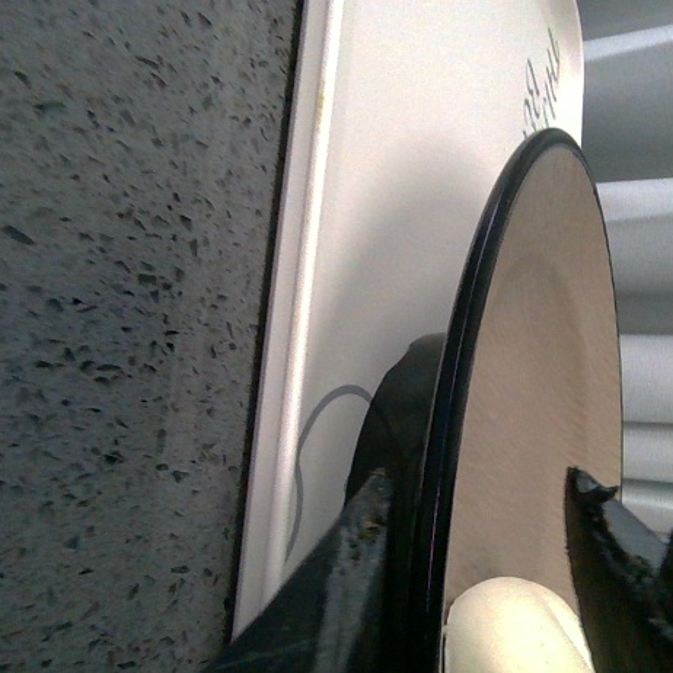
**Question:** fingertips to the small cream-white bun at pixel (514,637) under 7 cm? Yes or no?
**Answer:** yes

